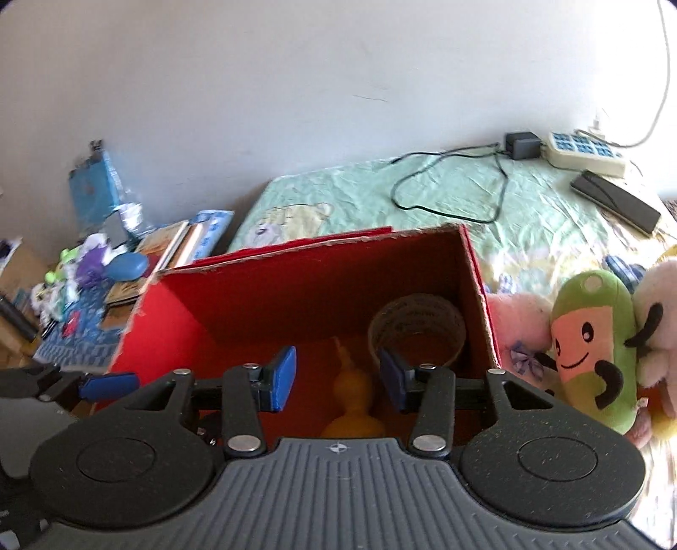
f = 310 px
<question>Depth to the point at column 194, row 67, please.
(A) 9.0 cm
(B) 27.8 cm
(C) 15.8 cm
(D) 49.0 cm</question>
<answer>(D) 49.0 cm</answer>
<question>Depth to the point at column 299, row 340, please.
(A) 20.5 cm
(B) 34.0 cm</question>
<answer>(B) 34.0 cm</answer>
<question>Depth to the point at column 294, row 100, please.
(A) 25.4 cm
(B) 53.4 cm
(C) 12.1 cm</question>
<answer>(B) 53.4 cm</answer>
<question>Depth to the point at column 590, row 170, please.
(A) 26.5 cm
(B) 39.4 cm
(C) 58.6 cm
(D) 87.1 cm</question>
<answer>(B) 39.4 cm</answer>
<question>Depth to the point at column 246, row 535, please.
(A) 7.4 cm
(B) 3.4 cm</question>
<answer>(B) 3.4 cm</answer>
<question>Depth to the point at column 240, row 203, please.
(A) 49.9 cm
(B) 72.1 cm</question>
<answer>(B) 72.1 cm</answer>
